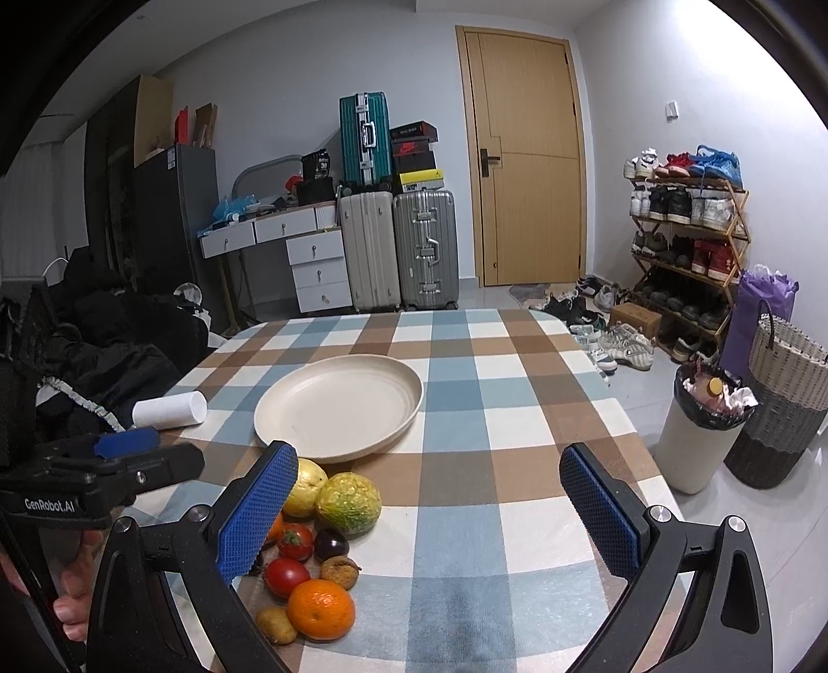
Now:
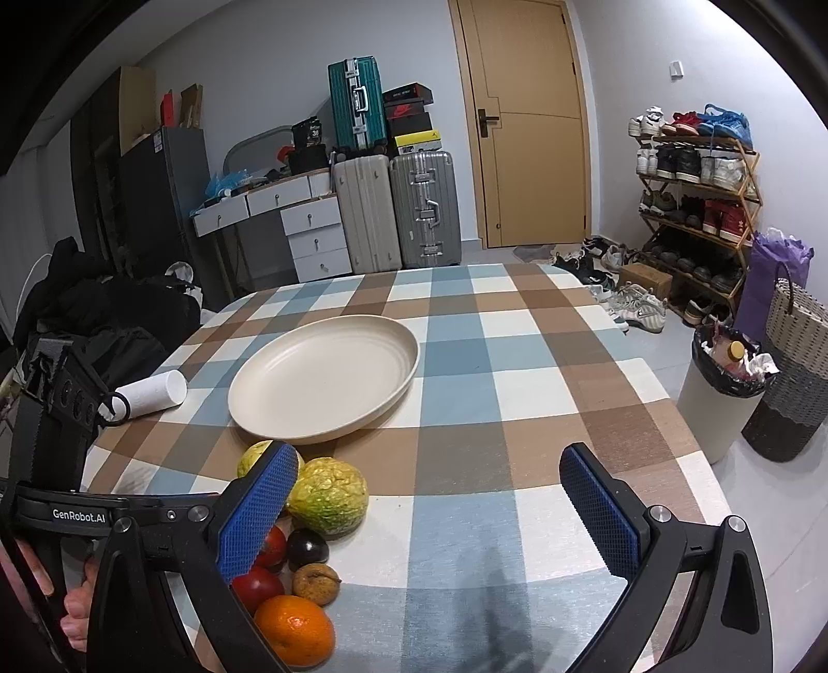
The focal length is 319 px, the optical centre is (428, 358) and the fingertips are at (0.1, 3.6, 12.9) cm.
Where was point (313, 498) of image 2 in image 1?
[341, 501]
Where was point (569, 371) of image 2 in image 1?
[549, 409]
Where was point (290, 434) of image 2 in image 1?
[311, 454]
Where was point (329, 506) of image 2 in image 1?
[353, 507]
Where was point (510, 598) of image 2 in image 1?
[496, 585]
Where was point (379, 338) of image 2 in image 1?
[387, 377]
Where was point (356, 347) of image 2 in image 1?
[366, 383]
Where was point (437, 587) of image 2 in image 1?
[438, 576]
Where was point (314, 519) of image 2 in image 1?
[341, 518]
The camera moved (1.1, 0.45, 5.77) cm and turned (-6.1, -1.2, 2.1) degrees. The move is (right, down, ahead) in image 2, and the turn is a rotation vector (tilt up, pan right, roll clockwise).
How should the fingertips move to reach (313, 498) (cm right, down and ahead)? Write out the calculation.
Match in image 1: (341, 501)
Lens distortion: too large to triangulate
Estimated depth ≈ 16.5 cm
Right of the camera ≈ -6.7 cm
Down from the camera ≈ 8.2 cm
Offset = (right, down, depth) - fingertips = (-6.7, 8.2, 16.5) - (0.1, 3.6, 12.9) = (-6.8, 4.6, 3.6) cm
Would closing now pinch that exact spot? no
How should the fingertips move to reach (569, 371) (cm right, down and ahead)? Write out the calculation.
Match in image 1: (549, 409)
Lens distortion: too large to triangulate
Estimated depth ≈ 29.6 cm
Right of the camera ≈ 14.1 cm
Down from the camera ≈ 1.3 cm
Offset = (right, down, depth) - fingertips = (14.1, 1.3, 29.6) - (0.1, 3.6, 12.9) = (14.0, -2.3, 16.7) cm
Would closing now pinch that exact spot? no
